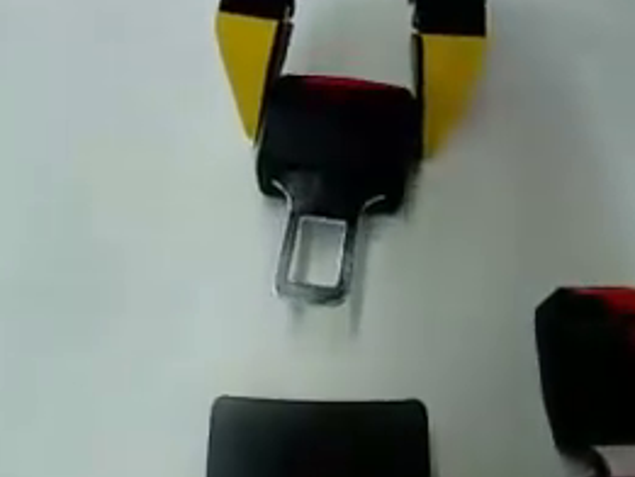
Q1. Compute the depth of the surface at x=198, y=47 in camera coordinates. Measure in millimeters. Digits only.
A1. 227

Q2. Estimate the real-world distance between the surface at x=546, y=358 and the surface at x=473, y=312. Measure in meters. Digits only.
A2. 0.030

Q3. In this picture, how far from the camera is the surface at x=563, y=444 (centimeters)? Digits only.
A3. 12.9

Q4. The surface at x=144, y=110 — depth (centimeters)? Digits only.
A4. 20.2

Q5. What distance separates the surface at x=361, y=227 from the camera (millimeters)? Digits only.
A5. 168

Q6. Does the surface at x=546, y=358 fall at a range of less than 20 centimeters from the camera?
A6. Yes.

